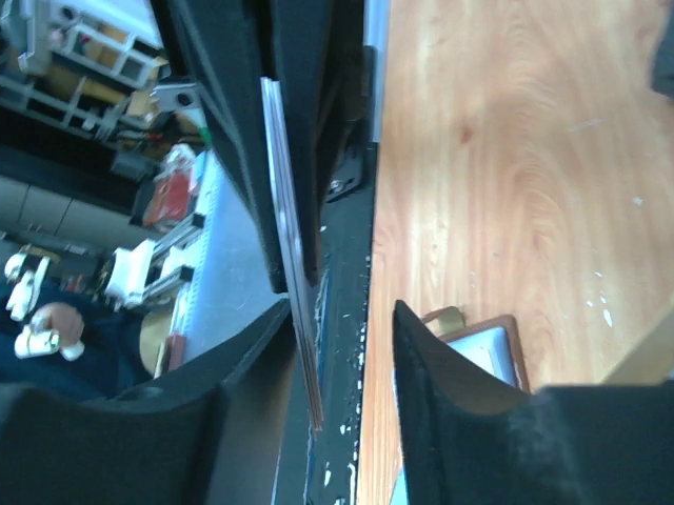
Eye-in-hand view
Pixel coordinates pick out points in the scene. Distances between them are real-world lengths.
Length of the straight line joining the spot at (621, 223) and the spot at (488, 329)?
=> Roughly 104 mm.
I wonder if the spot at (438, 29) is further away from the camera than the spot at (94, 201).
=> No.
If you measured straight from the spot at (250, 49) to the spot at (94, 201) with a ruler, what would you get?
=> Roughly 4403 mm.
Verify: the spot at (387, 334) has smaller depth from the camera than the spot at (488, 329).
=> No.
